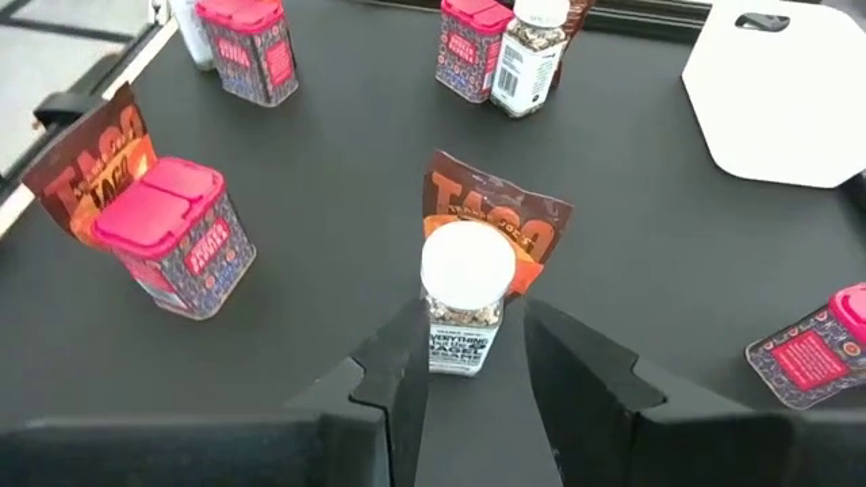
Say someone nudges the pink box located at (169,229) straight toward the middle of the picture. Would it slide left or right? right
If the pink box located at (169,229) were dragged vertically to the bottom of the photo, would the bottom-right quarter contain it? no
